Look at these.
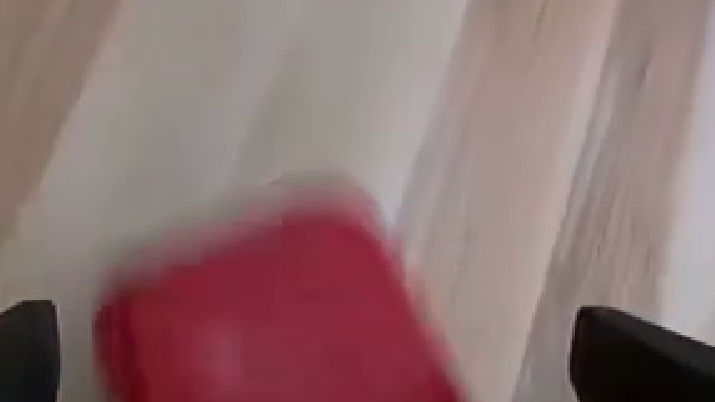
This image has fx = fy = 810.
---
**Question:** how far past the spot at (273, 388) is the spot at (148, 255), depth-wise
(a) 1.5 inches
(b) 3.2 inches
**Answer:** b

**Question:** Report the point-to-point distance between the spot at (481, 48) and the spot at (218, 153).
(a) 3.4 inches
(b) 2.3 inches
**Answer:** a

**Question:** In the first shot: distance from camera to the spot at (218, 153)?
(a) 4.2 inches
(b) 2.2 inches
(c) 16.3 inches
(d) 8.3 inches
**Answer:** d

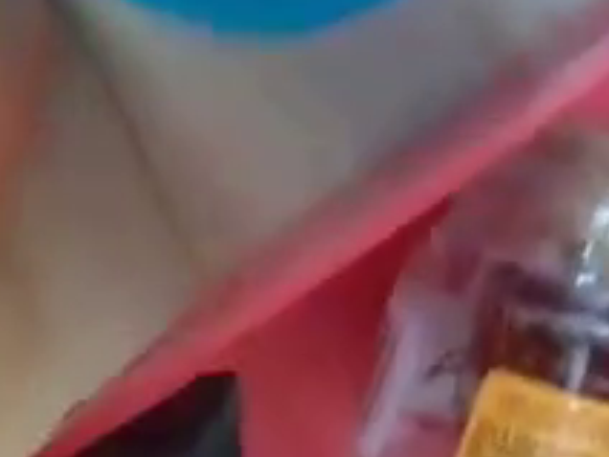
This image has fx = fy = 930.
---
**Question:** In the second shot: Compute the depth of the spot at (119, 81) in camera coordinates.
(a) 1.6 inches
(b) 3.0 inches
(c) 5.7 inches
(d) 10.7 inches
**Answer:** c

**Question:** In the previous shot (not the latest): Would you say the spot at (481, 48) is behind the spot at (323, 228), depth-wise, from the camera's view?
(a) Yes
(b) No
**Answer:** a

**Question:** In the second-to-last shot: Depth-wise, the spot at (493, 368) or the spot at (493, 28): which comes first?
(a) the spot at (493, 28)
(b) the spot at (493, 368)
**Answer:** b

